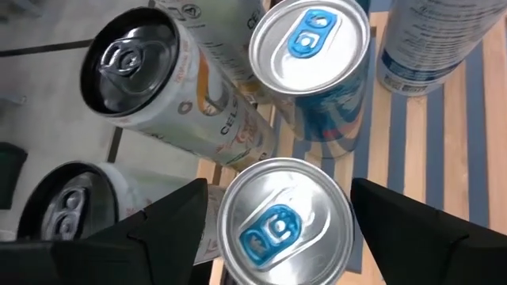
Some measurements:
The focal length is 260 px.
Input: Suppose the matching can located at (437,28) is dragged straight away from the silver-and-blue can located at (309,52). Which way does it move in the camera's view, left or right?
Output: right
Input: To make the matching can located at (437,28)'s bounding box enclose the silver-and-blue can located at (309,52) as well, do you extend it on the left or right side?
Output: left
